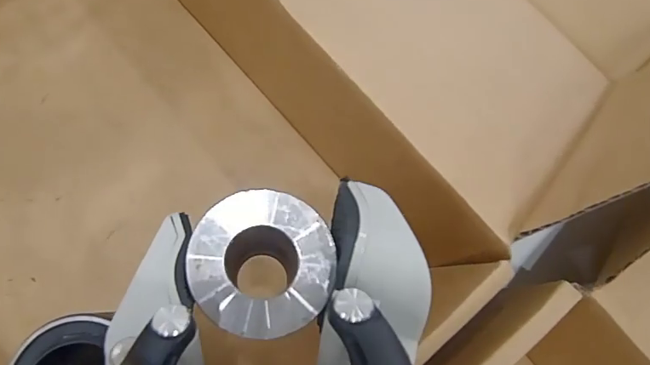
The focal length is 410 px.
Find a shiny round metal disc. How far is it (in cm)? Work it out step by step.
Position in the image: (246, 224)
Endpoints: (260, 189), (260, 339)
Size in the image = 339 - 189 = 150 px
Actual size ≈ 4.1 cm
Depth = focal length · actual size / size in the image = 410 · 4.1 / 150 = 11.2 cm
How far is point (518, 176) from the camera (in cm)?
15.0
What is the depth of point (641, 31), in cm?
24.3
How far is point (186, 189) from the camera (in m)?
0.207
